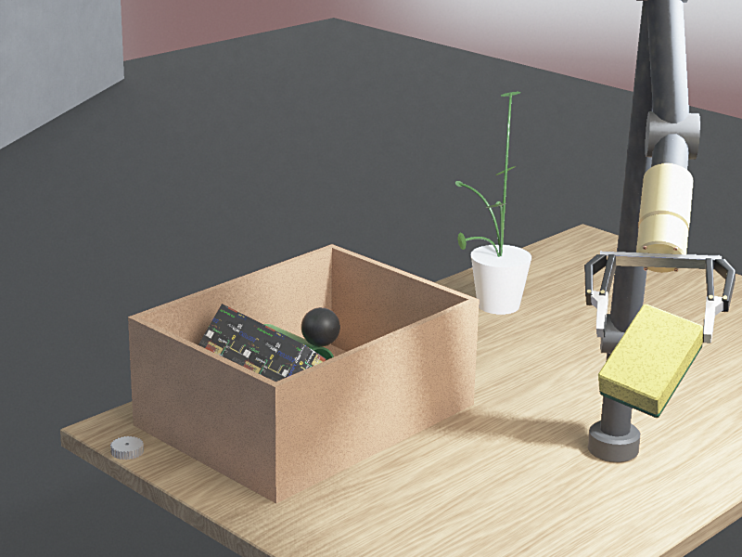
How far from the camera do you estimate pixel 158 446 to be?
210.3 centimetres

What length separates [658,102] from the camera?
1.785 meters

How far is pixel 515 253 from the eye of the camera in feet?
8.364

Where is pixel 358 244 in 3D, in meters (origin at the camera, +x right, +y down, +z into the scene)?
(-0.044, -0.118, 5.234)

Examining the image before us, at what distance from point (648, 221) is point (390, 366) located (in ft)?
1.634

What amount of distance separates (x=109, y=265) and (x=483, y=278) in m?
2.717

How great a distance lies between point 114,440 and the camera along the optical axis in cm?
209.0

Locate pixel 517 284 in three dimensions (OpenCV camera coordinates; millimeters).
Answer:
(244, 10, 2520)

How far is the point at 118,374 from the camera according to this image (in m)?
4.271

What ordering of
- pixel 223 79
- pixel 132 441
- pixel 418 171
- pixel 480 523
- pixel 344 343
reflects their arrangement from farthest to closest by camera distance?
1. pixel 223 79
2. pixel 418 171
3. pixel 344 343
4. pixel 132 441
5. pixel 480 523

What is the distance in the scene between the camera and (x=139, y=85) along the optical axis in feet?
23.155

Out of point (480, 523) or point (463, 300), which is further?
point (463, 300)

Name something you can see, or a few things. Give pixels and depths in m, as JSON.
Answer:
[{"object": "ball", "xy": [320, 327], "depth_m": 2.140}]

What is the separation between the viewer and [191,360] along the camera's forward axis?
201.4 centimetres

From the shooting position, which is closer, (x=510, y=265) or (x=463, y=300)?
(x=463, y=300)

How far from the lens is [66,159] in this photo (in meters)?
6.038

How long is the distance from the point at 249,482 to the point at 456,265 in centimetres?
313.1

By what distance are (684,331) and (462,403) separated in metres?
0.656
